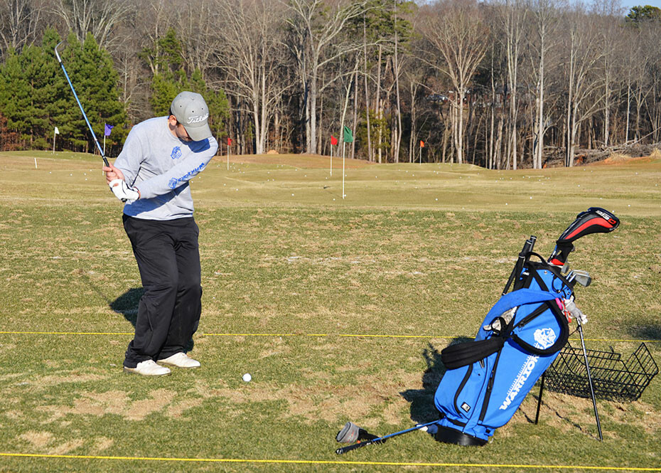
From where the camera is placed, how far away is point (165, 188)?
17.8 ft

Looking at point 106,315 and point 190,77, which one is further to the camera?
point 190,77

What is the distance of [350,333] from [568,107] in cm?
7259

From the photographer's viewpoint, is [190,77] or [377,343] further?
[190,77]

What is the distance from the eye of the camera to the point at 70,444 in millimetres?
4250

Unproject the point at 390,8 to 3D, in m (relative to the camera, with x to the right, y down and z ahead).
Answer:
(6.50, -24.70, 72.06)

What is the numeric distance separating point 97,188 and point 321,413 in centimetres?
2206

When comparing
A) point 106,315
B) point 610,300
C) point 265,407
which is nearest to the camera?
point 265,407

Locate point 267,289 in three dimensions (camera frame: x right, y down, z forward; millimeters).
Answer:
(-905, 767, 9578)

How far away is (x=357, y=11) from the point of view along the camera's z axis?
69250 millimetres

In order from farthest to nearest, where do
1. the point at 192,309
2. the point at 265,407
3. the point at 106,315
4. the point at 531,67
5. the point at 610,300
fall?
the point at 531,67
the point at 610,300
the point at 106,315
the point at 192,309
the point at 265,407

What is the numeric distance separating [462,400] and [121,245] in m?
10.1

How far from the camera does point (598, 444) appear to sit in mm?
4500

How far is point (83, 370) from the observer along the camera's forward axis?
5781 millimetres

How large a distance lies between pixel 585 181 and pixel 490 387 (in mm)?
29268

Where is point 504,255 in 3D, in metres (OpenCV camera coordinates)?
(3.32, 0.37, 12.67)

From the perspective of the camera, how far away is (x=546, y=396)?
541cm

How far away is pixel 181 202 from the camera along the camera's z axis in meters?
5.80

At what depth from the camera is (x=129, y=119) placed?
75.6m

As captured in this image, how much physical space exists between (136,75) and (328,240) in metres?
71.6

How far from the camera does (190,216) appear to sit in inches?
235

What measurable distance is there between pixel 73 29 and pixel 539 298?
85.0 m

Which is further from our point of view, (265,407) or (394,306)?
(394,306)
